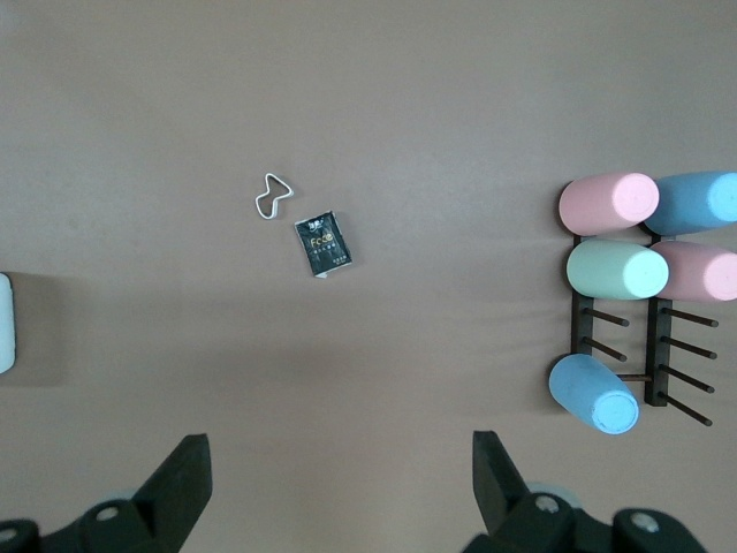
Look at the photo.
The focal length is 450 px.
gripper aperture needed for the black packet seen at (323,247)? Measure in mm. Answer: The black packet seen at (323,247): about 52 millimeters.
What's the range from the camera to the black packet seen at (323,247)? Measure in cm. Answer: Estimated at 57.8 centimeters.
